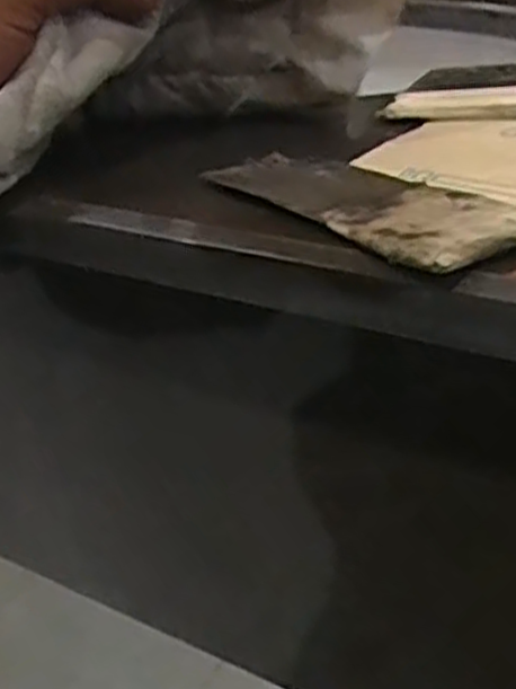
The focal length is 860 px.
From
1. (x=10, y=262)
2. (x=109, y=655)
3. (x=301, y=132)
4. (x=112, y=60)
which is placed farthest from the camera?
(x=109, y=655)

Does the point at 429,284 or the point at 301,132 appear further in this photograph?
the point at 301,132

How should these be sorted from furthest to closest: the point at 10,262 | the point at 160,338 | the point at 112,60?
the point at 160,338 > the point at 10,262 > the point at 112,60

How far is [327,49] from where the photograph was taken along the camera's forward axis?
0.310m

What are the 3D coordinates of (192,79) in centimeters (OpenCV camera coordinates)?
(-2.6, -10.4, 33.0)

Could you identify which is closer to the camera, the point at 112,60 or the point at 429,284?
the point at 429,284

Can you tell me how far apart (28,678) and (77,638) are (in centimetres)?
7.5

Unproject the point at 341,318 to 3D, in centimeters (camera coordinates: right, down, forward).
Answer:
(2.2, -0.7, 22.7)

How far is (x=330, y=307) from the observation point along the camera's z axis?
22.7 cm

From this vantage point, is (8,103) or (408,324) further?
(8,103)

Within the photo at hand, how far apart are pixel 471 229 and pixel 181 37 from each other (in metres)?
0.152

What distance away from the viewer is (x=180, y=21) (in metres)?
0.310

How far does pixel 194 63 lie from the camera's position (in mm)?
326

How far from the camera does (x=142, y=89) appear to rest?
33.1 centimetres

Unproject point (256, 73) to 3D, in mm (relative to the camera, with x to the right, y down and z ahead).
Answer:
(-1, -104, 325)

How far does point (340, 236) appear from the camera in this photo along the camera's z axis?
22.9cm

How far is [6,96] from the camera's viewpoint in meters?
0.259

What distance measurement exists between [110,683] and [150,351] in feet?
2.120

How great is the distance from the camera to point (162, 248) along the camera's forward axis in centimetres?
25.3

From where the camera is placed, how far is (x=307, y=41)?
1.016ft

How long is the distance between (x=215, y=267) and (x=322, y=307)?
3.5cm

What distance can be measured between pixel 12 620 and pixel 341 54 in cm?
108.3

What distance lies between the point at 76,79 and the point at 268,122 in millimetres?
90
